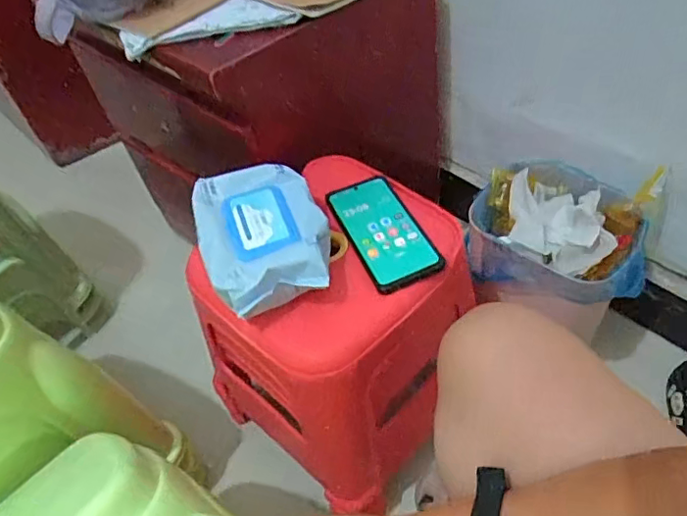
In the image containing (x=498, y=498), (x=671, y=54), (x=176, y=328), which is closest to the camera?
(x=498, y=498)

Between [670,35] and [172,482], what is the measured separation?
2.093ft

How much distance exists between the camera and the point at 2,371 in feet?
1.879

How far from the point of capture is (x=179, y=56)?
0.686 meters

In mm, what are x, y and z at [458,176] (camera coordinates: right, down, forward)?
(236, -167, 1089)

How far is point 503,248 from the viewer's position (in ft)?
2.332

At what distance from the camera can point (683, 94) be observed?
0.613 meters

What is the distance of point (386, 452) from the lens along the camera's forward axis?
0.690 m

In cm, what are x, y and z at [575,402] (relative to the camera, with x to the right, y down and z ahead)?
(16.8, 10.5, 37.6)

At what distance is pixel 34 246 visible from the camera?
0.974 m

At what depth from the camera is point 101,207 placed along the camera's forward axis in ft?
4.933

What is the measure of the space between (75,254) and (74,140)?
1.440 ft

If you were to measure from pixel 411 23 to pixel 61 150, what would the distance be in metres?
1.074

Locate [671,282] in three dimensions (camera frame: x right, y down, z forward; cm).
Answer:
(53.9, 4.1, 82.4)

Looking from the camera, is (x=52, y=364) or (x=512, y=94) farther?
(x=512, y=94)

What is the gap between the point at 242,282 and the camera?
540mm

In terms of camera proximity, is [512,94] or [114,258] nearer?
[512,94]

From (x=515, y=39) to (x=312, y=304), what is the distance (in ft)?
1.491

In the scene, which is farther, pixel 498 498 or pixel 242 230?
pixel 242 230

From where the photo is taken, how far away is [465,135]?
999 millimetres

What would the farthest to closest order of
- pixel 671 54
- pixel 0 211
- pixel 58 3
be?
pixel 0 211 → pixel 58 3 → pixel 671 54

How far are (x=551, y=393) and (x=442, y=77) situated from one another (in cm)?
65.9

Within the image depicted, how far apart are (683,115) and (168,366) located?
3.162 feet
